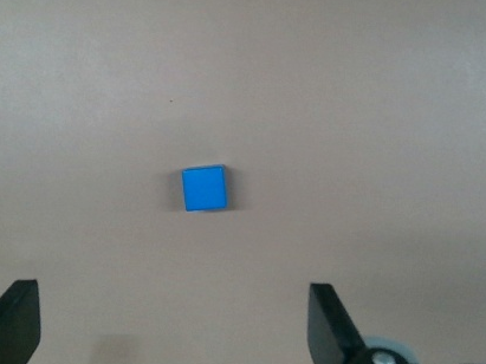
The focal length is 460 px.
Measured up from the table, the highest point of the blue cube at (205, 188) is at 5.0 cm.
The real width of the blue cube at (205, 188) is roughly 5.2 cm.
